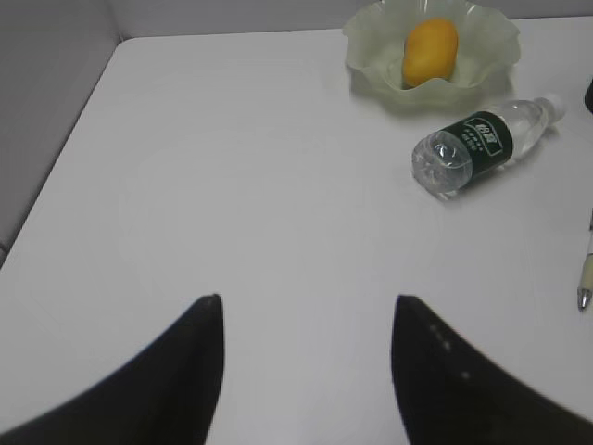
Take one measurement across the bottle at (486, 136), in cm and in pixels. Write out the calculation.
Actual size ≈ 5.4 cm
Opposite edges: (475, 114), (500, 164)
Size in pixels = √((500 − 475)² + (164 − 114)²) = 56 px
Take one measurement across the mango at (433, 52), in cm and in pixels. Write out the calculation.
Actual size ≈ 5.9 cm
Opposite edges: (405, 50), (456, 55)
Size in pixels = √((456 − 405)² + (55 − 50)²) = 51 px
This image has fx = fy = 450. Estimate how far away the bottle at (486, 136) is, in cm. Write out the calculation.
Depth = focal length × actual size / size in pixels = 450 × 5.4 / 56 = 43.4 cm
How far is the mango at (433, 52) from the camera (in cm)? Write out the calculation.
Depth = focal length × actual size / size in pixels = 450 × 5.9 / 51 = 52.1 cm
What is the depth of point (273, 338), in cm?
36.0
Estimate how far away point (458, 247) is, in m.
0.41
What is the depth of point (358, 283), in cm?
38.9
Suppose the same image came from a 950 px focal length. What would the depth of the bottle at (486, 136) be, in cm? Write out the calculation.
Depth = focal length × actual size / size in pixels = 950 × 5.4 / 56 = 91.6 cm
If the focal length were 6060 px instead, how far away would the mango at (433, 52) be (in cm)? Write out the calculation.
Depth = focal length × actual size / size in pixels = 6060 × 5.9 / 51 = 701.1 cm
